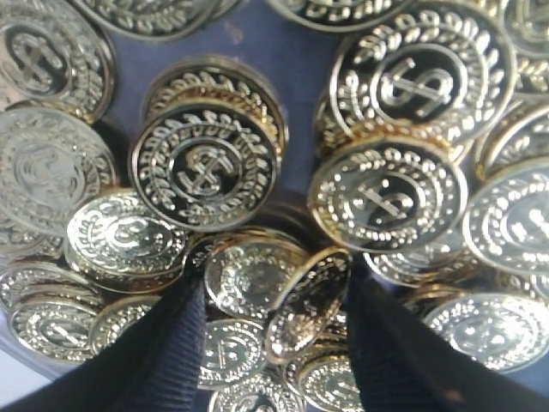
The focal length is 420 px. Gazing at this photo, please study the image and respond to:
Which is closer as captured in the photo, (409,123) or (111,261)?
(409,123)

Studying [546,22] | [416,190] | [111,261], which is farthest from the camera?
[111,261]

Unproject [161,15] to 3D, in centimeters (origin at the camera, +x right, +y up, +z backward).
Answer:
(-2.1, 3.2, -8.0)

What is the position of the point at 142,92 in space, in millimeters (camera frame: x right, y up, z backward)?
(-28, 21, -93)

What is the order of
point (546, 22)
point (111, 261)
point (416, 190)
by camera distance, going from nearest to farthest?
point (546, 22), point (416, 190), point (111, 261)

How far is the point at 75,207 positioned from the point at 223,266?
0.131 feet

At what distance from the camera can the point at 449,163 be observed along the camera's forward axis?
88mm

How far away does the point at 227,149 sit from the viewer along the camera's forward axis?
0.09 m

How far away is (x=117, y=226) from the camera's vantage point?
0.11 meters

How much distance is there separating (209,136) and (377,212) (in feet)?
0.14

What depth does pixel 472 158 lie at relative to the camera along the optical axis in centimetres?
8.8

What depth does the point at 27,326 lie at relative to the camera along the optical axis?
130 mm

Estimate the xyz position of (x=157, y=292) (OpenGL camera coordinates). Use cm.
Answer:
(-3.3, -2.9, -12.2)

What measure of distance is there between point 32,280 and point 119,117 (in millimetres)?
61

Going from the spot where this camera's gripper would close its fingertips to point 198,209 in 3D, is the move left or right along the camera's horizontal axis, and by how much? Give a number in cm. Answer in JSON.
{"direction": "left", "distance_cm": 2.0}

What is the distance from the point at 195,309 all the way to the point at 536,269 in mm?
82

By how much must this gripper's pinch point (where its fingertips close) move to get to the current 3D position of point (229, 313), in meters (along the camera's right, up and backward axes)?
(-0.014, -0.002, 0.000)

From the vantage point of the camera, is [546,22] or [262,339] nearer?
[546,22]

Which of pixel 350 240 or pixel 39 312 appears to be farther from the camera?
pixel 39 312

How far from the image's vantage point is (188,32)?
3.22 inches

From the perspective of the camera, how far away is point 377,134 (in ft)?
0.28

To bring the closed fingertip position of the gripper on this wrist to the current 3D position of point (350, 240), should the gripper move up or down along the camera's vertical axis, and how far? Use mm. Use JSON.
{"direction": "up", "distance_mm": 21}

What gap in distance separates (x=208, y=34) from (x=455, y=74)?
47 mm

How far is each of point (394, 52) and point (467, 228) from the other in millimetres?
46

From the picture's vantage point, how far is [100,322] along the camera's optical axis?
0.13 meters

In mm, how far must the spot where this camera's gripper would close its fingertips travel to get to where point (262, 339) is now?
13

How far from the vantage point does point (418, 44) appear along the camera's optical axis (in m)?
0.08
